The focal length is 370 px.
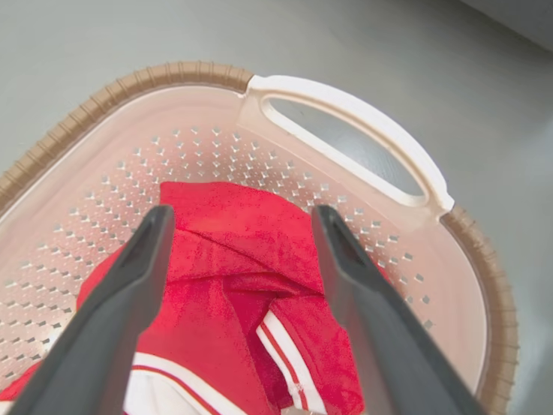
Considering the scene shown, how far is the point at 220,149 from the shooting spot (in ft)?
0.775

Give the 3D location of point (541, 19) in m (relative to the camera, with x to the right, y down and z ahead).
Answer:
(0.229, -0.163, 0.316)

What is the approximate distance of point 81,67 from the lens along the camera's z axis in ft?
1.146

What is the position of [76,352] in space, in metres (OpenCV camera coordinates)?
(-0.035, 0.026, 0.063)

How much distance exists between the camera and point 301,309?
9.22 inches

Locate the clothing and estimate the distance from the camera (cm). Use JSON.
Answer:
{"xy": [227, 247], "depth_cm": 22.6}

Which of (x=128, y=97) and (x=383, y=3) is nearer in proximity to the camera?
(x=128, y=97)

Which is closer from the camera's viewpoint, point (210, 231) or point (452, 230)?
point (452, 230)

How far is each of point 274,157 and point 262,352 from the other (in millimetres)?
124

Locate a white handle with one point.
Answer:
[347,134]

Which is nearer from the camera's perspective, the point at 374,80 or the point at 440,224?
the point at 440,224

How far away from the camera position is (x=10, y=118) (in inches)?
12.95

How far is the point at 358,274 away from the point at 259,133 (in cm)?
14.9

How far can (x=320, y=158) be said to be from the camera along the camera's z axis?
0.206 meters

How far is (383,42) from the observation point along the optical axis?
390 millimetres

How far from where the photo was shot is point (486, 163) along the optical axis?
0.366 meters

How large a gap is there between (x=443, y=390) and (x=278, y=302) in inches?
7.30

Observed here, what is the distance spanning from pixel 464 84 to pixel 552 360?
0.885 feet

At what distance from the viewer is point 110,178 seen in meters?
0.216
